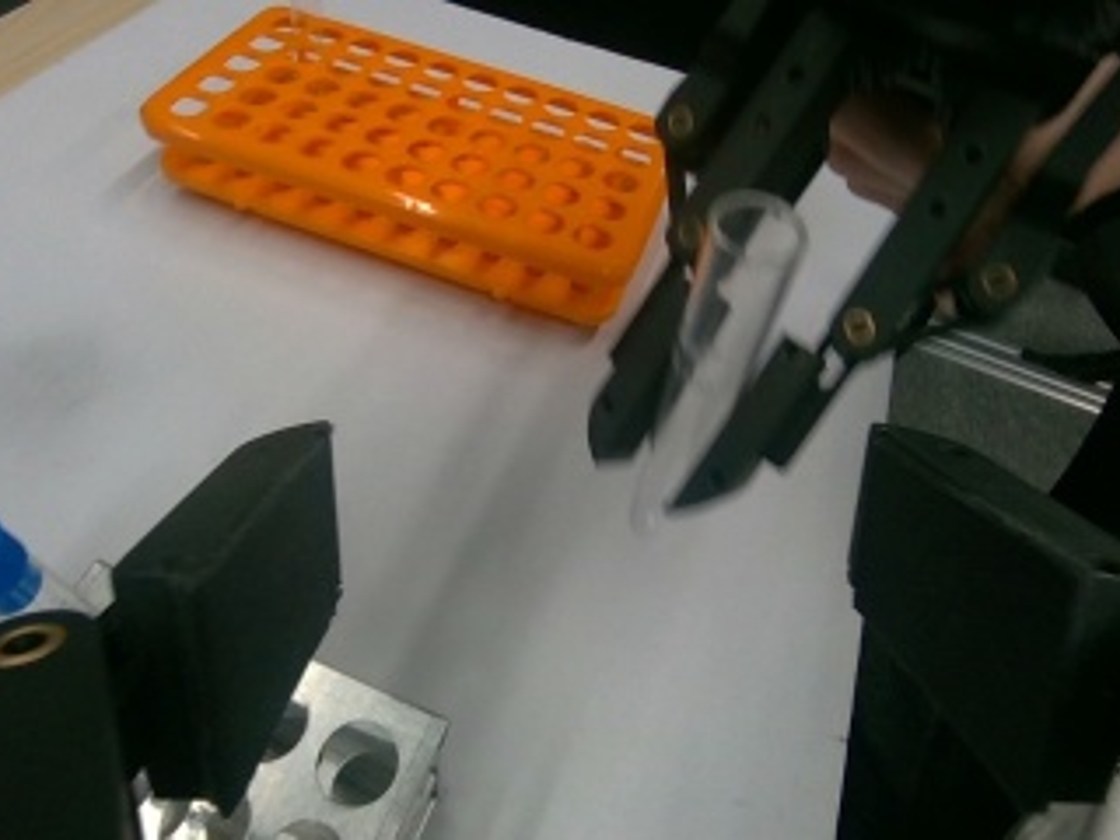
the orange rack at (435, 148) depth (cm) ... 36.0
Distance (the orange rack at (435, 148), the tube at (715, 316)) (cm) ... 27.3
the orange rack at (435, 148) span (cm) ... 24.2
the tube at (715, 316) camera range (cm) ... 12.2
